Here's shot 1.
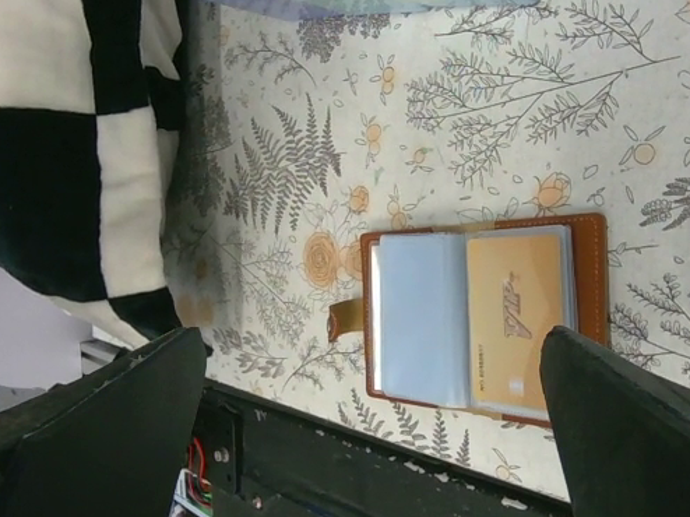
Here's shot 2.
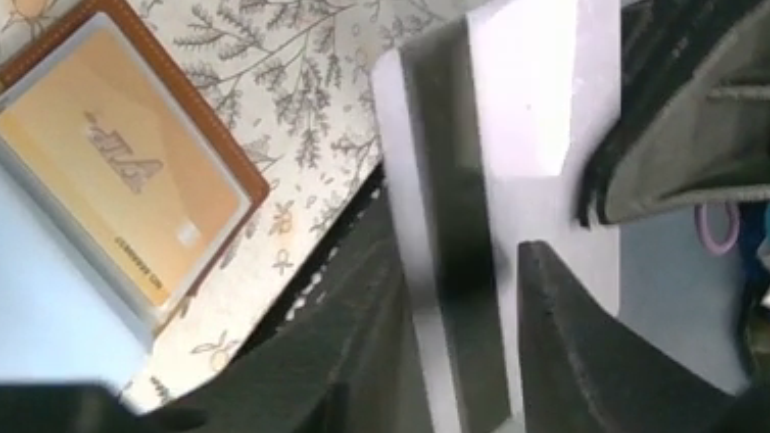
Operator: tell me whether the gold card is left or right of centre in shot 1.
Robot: right
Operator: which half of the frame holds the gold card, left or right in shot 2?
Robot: left
